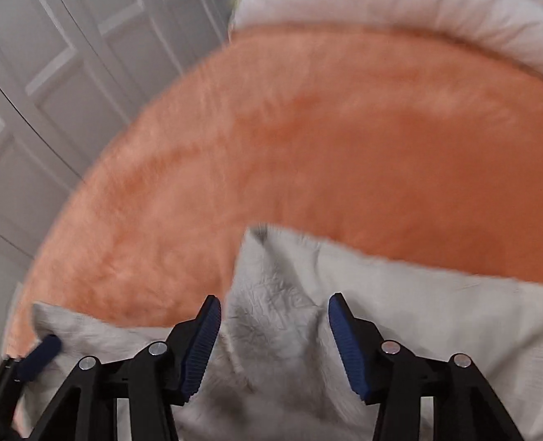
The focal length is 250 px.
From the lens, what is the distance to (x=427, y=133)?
22.7 cm

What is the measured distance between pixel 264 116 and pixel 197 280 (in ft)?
0.74

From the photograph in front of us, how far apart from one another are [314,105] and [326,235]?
0.634 ft

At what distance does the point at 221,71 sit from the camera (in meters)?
0.47

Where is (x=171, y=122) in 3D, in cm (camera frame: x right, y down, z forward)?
(-17.3, -17.4, 39.6)

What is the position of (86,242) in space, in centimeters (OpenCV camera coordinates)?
(-26.9, 2.8, 29.7)

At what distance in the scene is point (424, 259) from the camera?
0.542 ft

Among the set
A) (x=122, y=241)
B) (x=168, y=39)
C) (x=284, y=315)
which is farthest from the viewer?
(x=168, y=39)

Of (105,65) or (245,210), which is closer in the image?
(245,210)

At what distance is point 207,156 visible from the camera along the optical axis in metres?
0.30

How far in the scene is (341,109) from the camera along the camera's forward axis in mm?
285

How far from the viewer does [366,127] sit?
256 mm

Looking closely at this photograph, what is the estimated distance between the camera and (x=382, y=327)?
12.7cm

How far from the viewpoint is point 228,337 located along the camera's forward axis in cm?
14.3

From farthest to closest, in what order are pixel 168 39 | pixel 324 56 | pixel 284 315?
pixel 168 39
pixel 324 56
pixel 284 315

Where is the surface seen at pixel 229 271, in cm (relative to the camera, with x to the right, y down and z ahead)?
(-3.6, 4.3, 20.9)

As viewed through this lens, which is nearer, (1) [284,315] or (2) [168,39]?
(1) [284,315]

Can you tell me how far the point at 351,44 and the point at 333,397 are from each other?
1.824 feet

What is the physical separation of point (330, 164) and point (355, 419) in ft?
0.70

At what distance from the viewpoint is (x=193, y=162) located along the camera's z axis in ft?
1.00

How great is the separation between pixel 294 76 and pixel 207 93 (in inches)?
6.44

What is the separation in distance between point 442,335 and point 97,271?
350mm

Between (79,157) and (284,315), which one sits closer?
(284,315)
